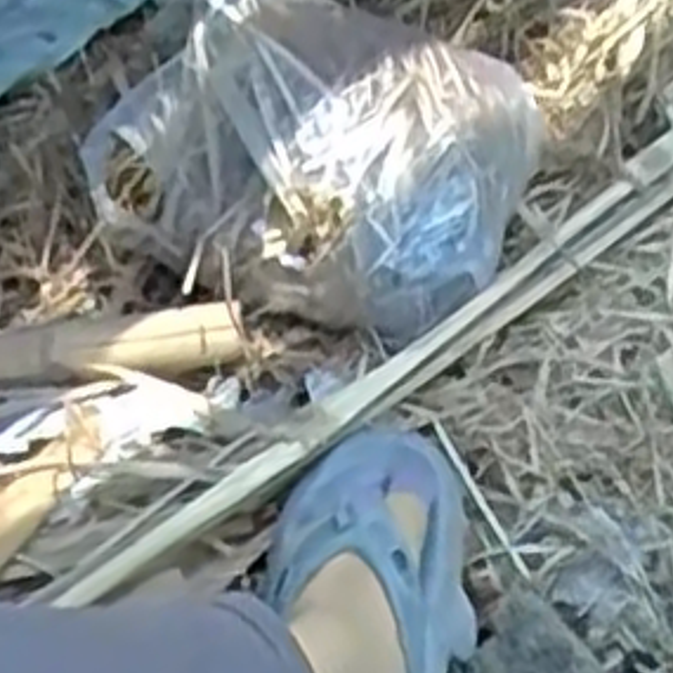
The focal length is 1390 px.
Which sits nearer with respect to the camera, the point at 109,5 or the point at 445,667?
the point at 445,667

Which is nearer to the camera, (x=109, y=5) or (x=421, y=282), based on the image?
(x=421, y=282)

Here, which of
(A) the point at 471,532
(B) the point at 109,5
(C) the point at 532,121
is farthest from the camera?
(B) the point at 109,5

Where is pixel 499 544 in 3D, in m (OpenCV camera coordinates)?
(0.103, 0.132, 0.883)

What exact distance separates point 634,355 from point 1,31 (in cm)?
76.7

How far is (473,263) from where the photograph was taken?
38.08 inches

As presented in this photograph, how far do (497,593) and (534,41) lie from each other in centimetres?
54.2

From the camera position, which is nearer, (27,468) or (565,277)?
(27,468)

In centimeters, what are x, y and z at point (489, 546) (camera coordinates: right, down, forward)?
(9.7, 13.3, 88.3)

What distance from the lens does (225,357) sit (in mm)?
1006

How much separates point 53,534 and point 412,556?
0.229 m

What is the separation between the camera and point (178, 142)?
0.982m

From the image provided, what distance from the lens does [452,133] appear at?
3.190 feet

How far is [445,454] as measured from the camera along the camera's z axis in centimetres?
93.1

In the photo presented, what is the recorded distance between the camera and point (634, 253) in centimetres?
105.0

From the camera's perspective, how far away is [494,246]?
38.71 inches

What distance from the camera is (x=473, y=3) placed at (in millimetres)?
1284

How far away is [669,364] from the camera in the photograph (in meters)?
0.958

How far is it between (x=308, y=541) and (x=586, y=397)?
0.759 ft

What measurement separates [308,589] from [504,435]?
19.8cm

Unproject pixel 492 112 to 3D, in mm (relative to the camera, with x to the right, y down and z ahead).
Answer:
(114, -164, 1018)

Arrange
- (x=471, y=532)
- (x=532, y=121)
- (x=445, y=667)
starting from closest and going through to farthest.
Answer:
(x=445, y=667), (x=471, y=532), (x=532, y=121)

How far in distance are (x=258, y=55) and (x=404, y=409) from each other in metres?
0.262
